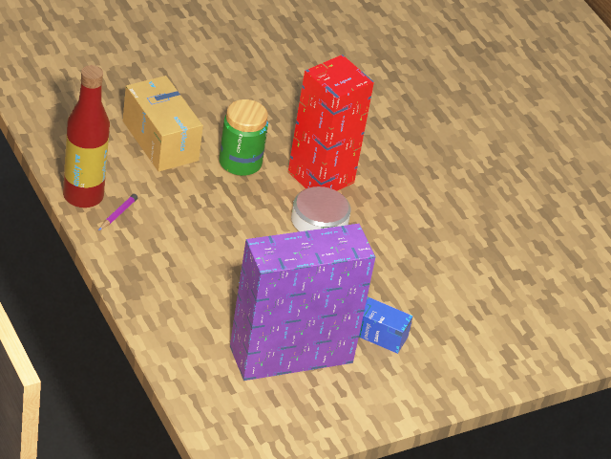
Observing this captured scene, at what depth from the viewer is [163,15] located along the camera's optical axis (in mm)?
3301

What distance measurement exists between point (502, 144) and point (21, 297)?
981 millimetres

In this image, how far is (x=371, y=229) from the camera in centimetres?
299.8

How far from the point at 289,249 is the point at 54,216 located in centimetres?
45.7

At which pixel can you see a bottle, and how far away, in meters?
(87, 143), 2.866 meters

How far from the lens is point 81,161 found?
2889mm

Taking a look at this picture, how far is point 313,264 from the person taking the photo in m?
2.629

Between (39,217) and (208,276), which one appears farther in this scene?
(39,217)

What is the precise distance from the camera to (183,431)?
2.669 metres

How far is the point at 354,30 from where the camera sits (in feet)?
10.953

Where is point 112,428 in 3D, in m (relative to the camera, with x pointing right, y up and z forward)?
(-0.330, -0.340, 3.455)

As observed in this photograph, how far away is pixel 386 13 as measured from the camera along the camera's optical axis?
338.2 cm

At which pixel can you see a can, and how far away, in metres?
(320, 208), 2.963 metres

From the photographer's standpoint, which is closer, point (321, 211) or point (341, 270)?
point (341, 270)

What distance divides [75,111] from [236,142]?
0.870ft

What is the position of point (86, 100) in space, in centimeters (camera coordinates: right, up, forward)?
(-30.6, 18.0, 283.2)

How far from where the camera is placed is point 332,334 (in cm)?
273.8

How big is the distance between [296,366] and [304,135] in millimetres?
399

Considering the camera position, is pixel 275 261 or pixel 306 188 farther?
pixel 306 188
